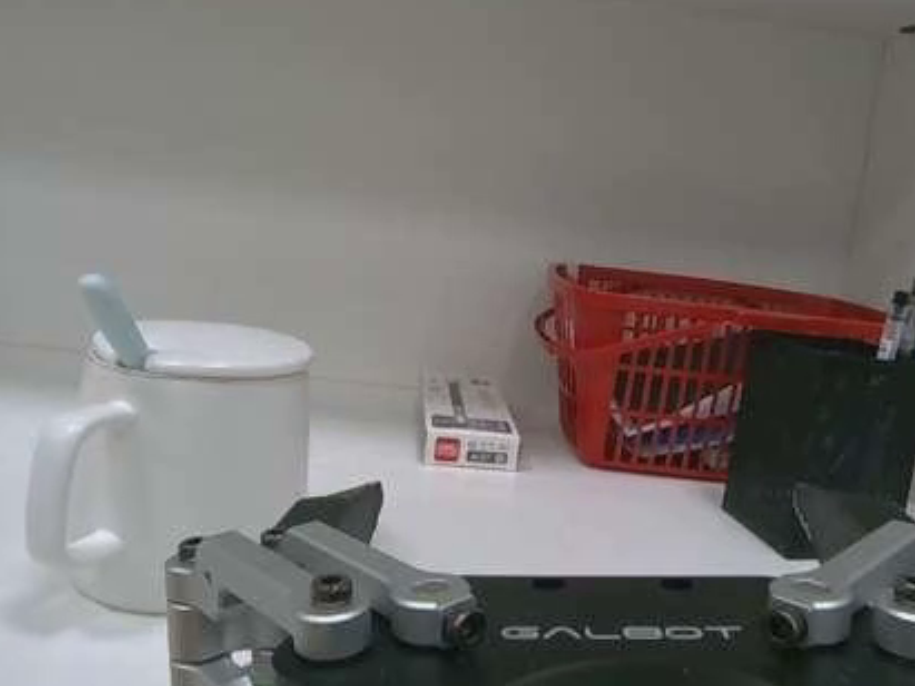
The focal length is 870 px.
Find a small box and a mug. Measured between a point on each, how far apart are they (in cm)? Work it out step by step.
Small box: at (466, 422), depth ≈ 54.4 cm
Mug: at (185, 444), depth ≈ 31.2 cm
Difference in the image plane ≈ 8.3 cm
Depth difference = 54.4 - 31.2 = 23.2 cm
Straight-line distance = sqrt(difference in the image plane^2 + depth difference^2) = sqrt(8.3^2 + 23.2^2) = 24.6 cm
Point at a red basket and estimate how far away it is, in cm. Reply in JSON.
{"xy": [644, 344], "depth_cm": 52.4}
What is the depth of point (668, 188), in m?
0.700
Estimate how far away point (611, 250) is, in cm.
70.1
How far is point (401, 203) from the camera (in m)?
0.681
